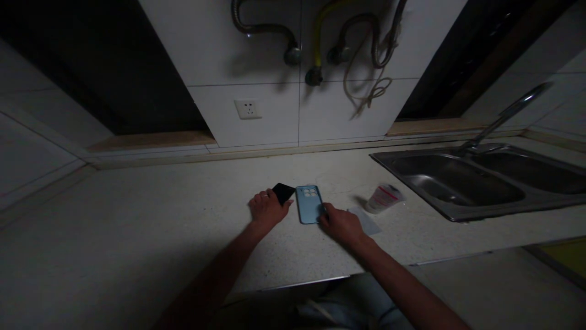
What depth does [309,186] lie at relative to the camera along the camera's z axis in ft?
1.678

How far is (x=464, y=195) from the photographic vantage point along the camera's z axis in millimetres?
669

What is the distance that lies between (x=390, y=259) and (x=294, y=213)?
0.242 m

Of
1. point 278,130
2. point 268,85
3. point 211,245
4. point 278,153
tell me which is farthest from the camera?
point 278,153

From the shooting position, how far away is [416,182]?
0.746m

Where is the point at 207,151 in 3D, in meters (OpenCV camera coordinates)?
(-0.378, -0.084, 0.652)

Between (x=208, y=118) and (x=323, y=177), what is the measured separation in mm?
540

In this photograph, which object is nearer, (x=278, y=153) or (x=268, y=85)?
(x=268, y=85)

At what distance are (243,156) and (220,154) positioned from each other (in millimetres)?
102

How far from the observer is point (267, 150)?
0.683 m

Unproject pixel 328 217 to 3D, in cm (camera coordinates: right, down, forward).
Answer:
(9.7, 17.7, 36.5)

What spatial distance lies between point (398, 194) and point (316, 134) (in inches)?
17.86

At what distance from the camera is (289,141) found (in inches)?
26.66

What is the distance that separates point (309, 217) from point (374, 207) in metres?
0.186

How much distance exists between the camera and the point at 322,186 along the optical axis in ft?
1.751

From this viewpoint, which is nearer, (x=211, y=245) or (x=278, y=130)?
(x=211, y=245)

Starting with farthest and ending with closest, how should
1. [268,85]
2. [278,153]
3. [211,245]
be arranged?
[278,153], [268,85], [211,245]

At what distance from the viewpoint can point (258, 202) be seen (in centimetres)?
41.4

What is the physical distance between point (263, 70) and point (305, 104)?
195mm

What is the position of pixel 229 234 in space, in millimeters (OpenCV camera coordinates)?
(-164, 246, 381)

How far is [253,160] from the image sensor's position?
668mm

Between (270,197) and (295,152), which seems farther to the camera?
(295,152)

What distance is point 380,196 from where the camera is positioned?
1.214ft
